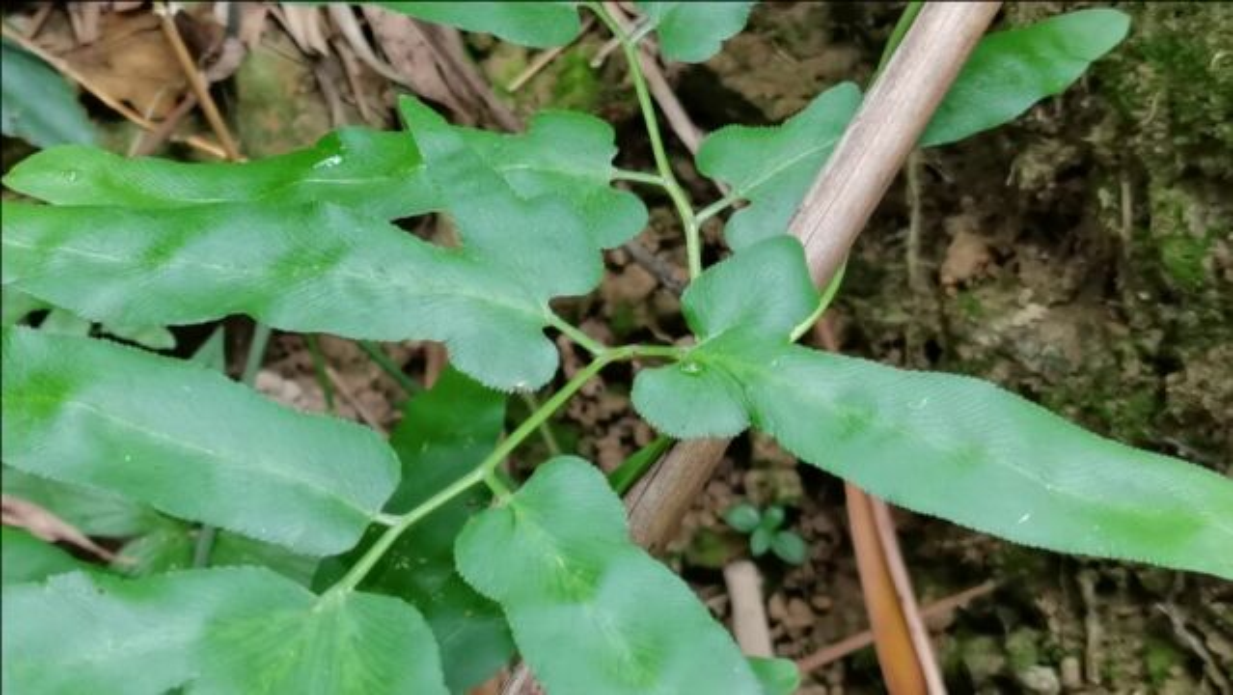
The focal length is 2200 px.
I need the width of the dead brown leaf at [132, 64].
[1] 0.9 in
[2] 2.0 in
[1]
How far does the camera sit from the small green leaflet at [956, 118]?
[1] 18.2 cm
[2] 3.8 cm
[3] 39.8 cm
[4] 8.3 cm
[3]
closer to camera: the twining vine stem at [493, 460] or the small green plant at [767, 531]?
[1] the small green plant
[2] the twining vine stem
[2]
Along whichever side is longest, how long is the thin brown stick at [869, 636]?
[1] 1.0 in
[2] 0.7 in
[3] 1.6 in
[3]
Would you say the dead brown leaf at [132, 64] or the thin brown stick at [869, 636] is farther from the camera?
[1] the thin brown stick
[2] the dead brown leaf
[2]
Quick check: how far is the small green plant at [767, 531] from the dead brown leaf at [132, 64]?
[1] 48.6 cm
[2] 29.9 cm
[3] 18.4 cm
[3]
